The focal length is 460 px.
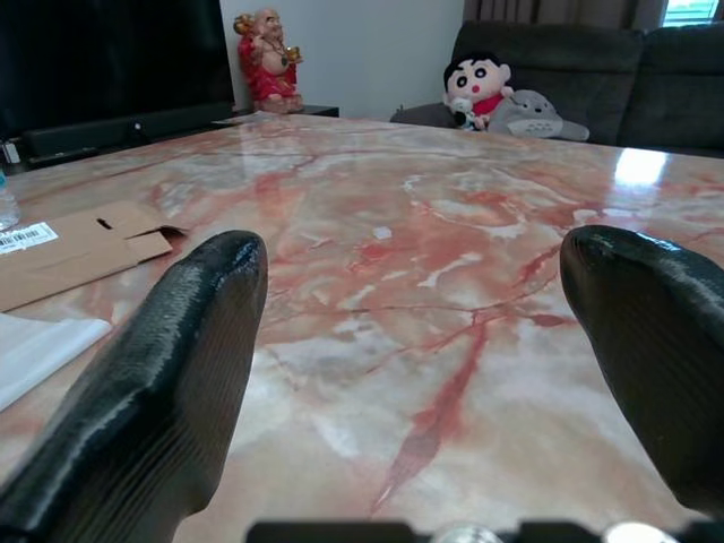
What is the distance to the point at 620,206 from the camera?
46.6 cm

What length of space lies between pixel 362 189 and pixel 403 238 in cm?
14.2

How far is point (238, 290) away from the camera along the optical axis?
0.079m

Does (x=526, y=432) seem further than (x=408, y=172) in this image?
No

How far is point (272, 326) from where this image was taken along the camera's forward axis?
0.979 ft

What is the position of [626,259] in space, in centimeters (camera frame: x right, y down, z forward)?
(4.6, -0.1, 7.8)

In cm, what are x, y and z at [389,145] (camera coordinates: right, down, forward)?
(4.5, -18.7, 72.0)

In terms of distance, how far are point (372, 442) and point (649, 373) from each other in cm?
16.1

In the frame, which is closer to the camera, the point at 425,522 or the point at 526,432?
the point at 425,522

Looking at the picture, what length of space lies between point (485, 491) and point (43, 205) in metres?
0.563

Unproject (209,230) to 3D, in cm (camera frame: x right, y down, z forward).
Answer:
(-14.6, -3.3, 44.2)

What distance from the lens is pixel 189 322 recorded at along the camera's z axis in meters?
0.063

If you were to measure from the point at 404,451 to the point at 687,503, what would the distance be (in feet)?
0.496

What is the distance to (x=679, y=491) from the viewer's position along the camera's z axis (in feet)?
0.233

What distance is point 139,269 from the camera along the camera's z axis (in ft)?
1.232

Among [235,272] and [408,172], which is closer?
[235,272]

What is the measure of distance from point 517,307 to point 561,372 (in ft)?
0.213

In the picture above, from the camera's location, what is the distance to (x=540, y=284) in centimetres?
33.3

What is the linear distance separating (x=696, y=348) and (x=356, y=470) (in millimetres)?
166

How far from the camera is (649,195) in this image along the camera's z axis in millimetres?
491

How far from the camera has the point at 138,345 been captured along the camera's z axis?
0.060m

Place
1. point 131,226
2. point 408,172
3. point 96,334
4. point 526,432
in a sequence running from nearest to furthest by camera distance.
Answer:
point 526,432 < point 96,334 < point 131,226 < point 408,172

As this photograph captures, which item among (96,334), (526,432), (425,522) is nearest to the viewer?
(425,522)
